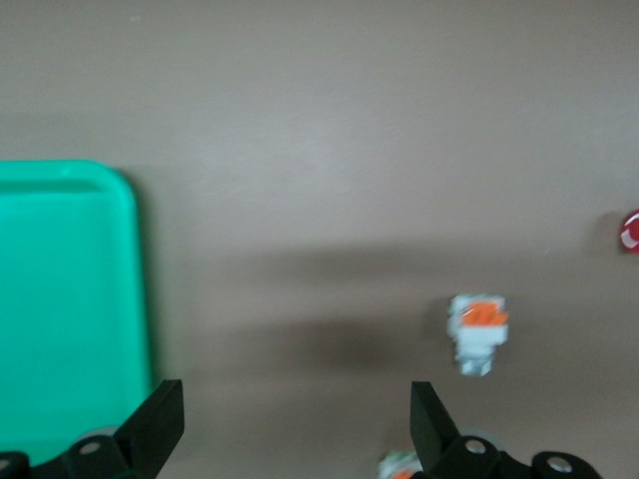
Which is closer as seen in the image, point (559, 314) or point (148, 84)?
point (148, 84)

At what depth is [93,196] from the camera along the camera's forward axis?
0.321 meters

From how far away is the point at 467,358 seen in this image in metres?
0.318

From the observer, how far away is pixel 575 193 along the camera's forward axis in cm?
32.1

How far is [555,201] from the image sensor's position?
0.322m

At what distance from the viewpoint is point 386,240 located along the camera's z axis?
0.327m

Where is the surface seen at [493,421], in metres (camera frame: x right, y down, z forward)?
(0.154, 0.160, 0.345)

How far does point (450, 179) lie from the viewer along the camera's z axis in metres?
0.321

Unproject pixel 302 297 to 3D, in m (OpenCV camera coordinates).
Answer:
(-0.018, 0.046, 0.332)

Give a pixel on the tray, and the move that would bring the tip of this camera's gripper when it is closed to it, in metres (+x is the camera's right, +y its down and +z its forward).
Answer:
(60, 299), offset (-0.217, -0.014, 0.168)

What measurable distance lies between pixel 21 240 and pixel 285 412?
272 mm

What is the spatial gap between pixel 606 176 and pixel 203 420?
1.333 feet

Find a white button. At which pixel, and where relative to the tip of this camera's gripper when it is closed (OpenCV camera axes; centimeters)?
(477,332), offset (13.5, 0.9, 14.5)

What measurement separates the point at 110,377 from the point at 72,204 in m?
0.155

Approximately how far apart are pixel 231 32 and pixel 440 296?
278mm

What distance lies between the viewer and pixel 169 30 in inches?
12.12

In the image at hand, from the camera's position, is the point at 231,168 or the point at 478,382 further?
the point at 478,382

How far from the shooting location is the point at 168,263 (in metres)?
0.328
